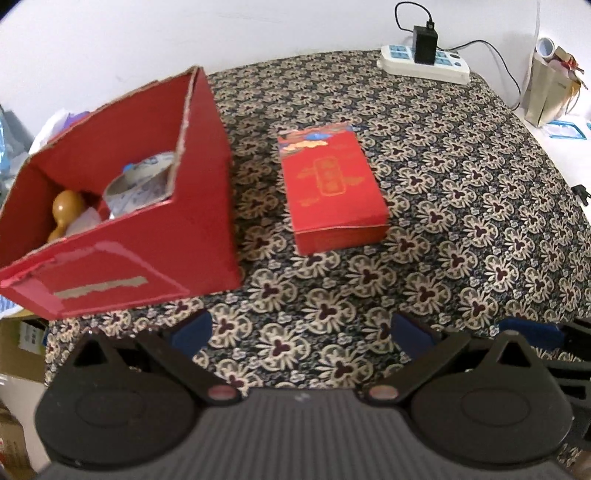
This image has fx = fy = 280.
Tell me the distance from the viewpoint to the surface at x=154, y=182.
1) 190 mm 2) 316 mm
1
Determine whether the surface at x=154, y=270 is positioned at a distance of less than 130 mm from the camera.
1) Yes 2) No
2
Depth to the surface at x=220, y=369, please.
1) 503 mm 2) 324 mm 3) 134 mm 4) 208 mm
4
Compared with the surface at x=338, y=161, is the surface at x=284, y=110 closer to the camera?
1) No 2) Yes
1
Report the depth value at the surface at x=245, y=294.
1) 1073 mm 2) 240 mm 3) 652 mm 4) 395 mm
2
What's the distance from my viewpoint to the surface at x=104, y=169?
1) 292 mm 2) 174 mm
1
